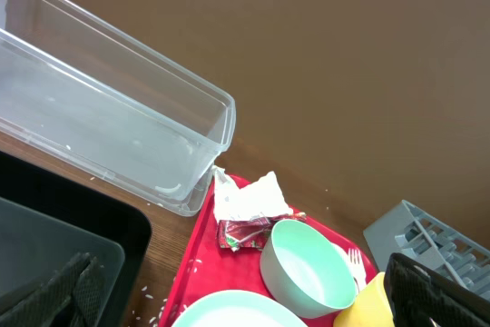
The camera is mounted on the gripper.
<question>The red tray at (217, 269): how far above or below the gripper axis, as the wrist camera sees it?</question>
<answer>173mm down.</answer>
<question>Compared with the jaws, is the black tray at (33, 218) on the left or the right?</question>
<answer>Left.</answer>
<question>Forward distance along the gripper's axis, fingertips to the black tray at (33, 218)?</question>
<answer>Around 138mm.</answer>
<question>How far the fingers are from the white napkin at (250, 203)?</question>
<answer>Around 305mm.</answer>
